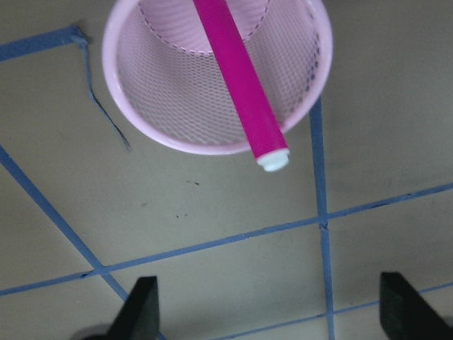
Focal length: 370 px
For the TCP to reach the magenta pen at 234,68, what translation is needed in the TCP frame in cm? Leave out the unit. Positive means right and down and forward.
Answer:
[-1.4, -9.1, +0.9]
